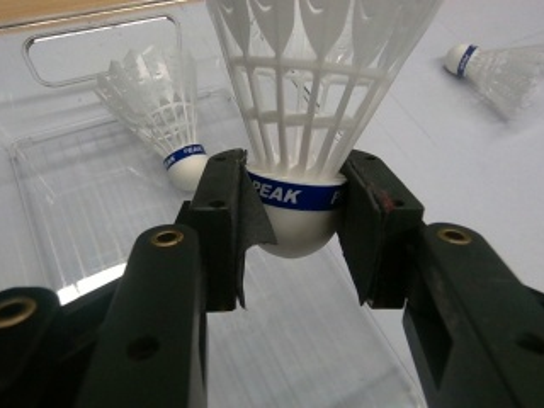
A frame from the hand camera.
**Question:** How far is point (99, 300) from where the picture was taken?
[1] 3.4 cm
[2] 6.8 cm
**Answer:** 2

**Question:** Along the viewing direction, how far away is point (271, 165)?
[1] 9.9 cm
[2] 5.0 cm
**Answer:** 1

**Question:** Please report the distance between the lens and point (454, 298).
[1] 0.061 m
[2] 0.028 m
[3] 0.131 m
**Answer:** 1

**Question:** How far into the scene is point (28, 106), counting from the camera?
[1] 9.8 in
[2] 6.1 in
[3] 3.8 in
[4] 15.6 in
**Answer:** 1

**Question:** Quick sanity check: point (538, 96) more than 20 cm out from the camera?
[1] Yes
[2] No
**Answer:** 1

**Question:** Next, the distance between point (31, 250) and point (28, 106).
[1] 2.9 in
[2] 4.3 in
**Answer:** 2

